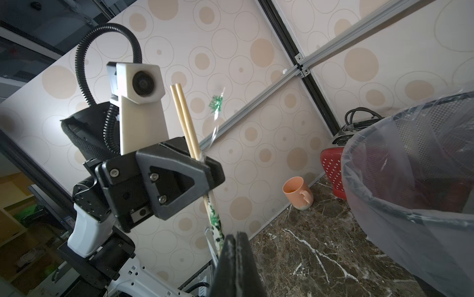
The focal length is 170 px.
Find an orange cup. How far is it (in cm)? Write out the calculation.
Location: (297, 191)
Edge pixels: (289, 200), (308, 187)
Span in the image = √((308 − 289)² + (200 − 187)²) = 23 px
Physical span ≈ 8.4 cm
Distance = focal length × physical span ÷ span in the image = 170 × 8.4 ÷ 23 = 62.1 cm
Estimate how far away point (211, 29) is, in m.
0.640
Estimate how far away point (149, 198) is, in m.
0.160
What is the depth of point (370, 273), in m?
0.375
